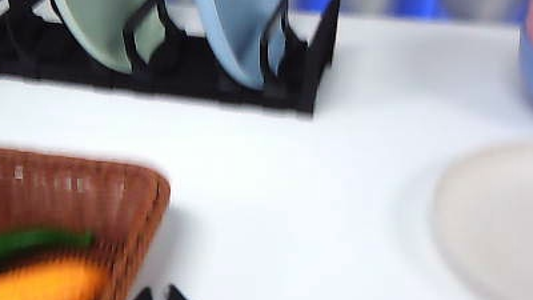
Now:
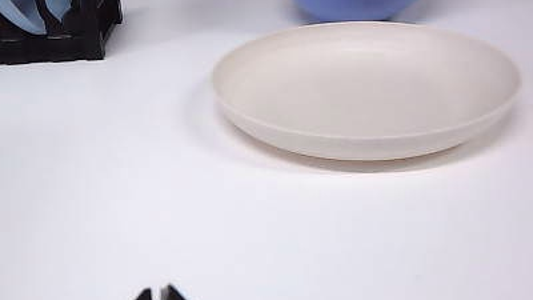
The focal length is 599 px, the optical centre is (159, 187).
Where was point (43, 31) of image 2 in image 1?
[260, 87]
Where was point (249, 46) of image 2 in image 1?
[474, 154]
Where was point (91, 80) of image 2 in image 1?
[302, 142]
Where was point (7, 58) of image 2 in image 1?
[221, 98]
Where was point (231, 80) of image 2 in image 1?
[449, 195]
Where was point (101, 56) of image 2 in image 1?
[312, 108]
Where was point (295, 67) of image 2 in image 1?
[517, 183]
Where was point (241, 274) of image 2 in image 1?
out of view
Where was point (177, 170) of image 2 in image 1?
[385, 295]
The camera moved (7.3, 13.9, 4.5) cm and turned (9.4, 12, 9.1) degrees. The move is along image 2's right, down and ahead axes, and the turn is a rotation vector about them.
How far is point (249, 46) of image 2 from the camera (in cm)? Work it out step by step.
Match in image 1: (474, 154)
Lens distortion: small
With the camera's turn undone = (474, 154) rotated by (-9.4, -12, -9.1) degrees = (327, 215)
Parallax in y = 215 - 46 = 169 px
Pixels from centre = 215 - 187 = 28 px
Depth = (focal length * move down - pixels from centre * move ahead) / parallax = (599 * 13.9 - 28 * 4.5) / 169 = (8326.1 - 126) / 169 = 8200.1 / 169 = 48.5 cm
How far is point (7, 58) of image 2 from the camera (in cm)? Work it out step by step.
Match in image 1: (221, 98)
Lens distortion: small
With the camera's turn undone = (221, 98) rotated by (-9.4, -12, -9.1) degrees = (88, 198)
Parallax in y = 198 - 58 = 140 px
Pixels from centre = 198 - 187 = 11 px
Depth = (focal length * move down - pixels from centre * move ahead) / parallax = (599 * 13.9 - 11 * 4.5) / 140 = (8326.1 - 49.5) / 140 = 8276.6 / 140 = 59.1 cm
